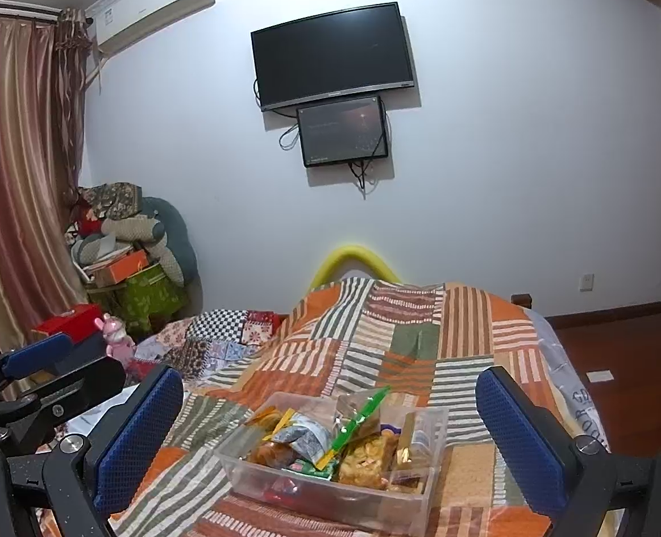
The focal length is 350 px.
Operator: How far does the camera sit from pixel (541,322)? Tell me briefly.
Robot: Somewhere near 0.74 metres.
Operator: depth from camera for pixel (137,18)
Tell me briefly.
Robot: Estimated at 1.41 metres.
Operator: please estimate depth for pixel (148,336)
Answer in a sentence.
Robot: I'd estimate 1.58 metres.
Operator: From the camera, how far is pixel (451,250)? Tell me briefly.
Robot: About 1.63 metres.
Operator: What's the distance to pixel (62,71) from the camera position? Tell me briefly.
Robot: Somewhere near 1.43 metres.
Operator: Estimate the camera's range to pixel (300,458). Tell me briefly.
Robot: 0.35 metres from the camera.
